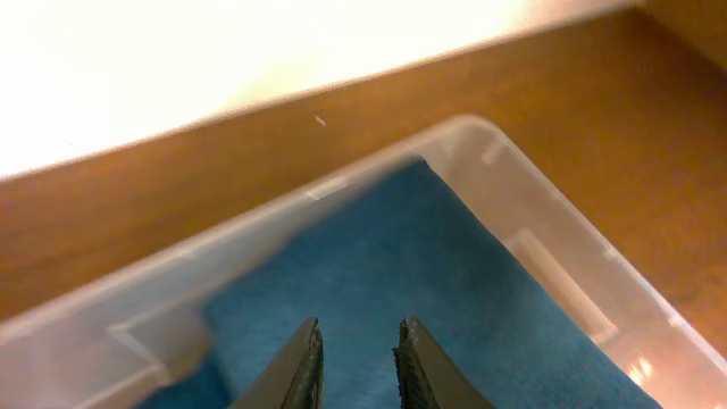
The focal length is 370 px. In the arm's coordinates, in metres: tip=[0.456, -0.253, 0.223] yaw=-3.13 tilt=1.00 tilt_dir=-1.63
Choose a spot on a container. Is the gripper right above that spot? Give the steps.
Container: at (105, 344)
Spot straight below the gripper: (335, 381)
Error right in the picture ≈ -0.148 m
Error up in the picture ≈ 0.024 m
Picture right, in the arm's axes = (cos(yaw), sin(yaw)) = (cos(-3.13), sin(-3.13)) = (-1.000, -0.012)
Picture up, in the arm's axes = (-sin(yaw), cos(yaw)) = (0.012, -1.000)
Move = error right × picture right + error up × picture up = -0.148 × (-1.000, -0.012) + 0.024 × (0.012, -1.000) = (0.148, -0.022) m
New position = tip + move = (0.456, -0.253) + (0.148, -0.022) = (0.604, -0.275) m
Length of the move = √(0.148² + (-0.022)²) = 0.150 m
Lined up (within 0.02 m)? 0.150 ≥ 0.02, so no
